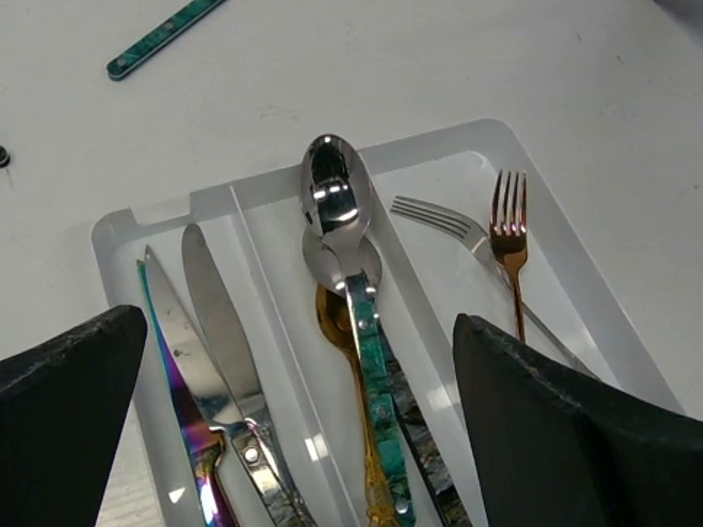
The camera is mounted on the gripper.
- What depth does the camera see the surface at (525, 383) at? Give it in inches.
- roughly 3.9 in
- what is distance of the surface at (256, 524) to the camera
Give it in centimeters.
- roughly 27.2 cm
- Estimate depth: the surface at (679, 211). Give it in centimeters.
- roughly 41.1 cm
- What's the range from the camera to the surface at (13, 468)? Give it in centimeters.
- roughly 8.5 cm
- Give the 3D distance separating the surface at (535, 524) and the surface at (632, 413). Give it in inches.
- roughly 1.0 in
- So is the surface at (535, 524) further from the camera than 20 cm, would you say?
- no
